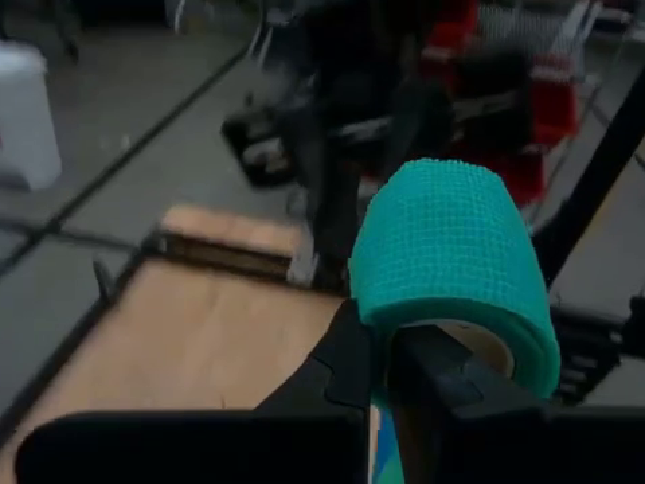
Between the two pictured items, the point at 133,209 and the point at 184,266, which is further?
the point at 133,209

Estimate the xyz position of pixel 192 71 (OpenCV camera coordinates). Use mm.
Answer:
(-1083, -1421, 3673)

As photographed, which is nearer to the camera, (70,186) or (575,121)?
(575,121)

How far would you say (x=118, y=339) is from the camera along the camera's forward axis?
28.32 inches

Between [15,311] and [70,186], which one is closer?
[15,311]

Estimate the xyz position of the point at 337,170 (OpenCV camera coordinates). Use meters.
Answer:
(0.009, -0.042, 0.255)

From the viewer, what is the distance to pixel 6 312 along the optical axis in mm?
1650

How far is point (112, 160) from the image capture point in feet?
8.278

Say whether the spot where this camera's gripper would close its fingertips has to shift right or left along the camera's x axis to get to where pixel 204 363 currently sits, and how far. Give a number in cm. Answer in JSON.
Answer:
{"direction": "left", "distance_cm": 20.2}

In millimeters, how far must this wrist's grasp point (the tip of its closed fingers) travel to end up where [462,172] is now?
44

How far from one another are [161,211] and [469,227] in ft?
7.480

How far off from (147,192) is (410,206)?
2421mm

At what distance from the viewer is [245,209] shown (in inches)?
90.59

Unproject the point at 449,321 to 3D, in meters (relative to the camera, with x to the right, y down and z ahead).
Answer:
(0.026, 0.017, 0.089)

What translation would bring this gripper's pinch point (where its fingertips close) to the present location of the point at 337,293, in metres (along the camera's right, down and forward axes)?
(0.017, 0.082, 0.744)

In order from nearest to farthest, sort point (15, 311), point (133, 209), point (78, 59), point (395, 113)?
point (395, 113) → point (15, 311) → point (133, 209) → point (78, 59)

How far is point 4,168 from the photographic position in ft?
7.203

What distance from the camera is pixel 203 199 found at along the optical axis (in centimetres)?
232.8

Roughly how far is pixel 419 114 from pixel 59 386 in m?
0.664

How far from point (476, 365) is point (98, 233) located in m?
2.236

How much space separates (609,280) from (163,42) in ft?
13.648

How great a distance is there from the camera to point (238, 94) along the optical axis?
3.409 m

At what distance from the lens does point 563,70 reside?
6.479 ft

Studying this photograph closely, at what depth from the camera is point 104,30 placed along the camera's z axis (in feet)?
13.815

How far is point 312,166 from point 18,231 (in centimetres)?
221.3

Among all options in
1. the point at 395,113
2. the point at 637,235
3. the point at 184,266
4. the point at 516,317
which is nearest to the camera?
the point at 516,317

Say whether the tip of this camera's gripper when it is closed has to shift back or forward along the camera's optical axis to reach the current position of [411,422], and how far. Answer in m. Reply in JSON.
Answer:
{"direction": "back", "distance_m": 0.031}
